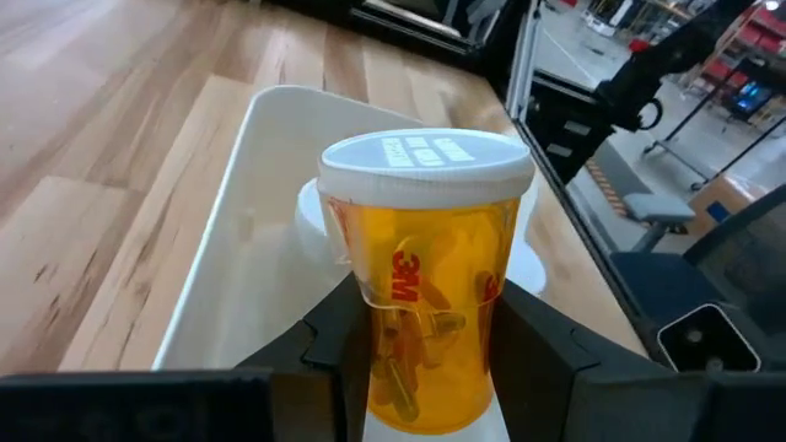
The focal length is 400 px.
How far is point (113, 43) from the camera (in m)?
0.291
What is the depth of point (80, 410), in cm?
3.6
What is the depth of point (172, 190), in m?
0.213
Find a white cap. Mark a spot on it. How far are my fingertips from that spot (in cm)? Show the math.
Where the fingertips would meet: at (433, 293), depth ≈ 11.0 cm
White cap: at (410, 167), depth ≈ 7.2 cm
Ahead = object depth − fingertip depth = 7.2 − 11.0 = -3.8 cm
Right of the fingertips ≈ -0.7 cm
Down from the fingertips ≈ -2.9 cm
Total distance = √(ahead² + right² + down²) = √((-3.8)² + (-0.7)² + (-2.9)²) = 4.8 cm
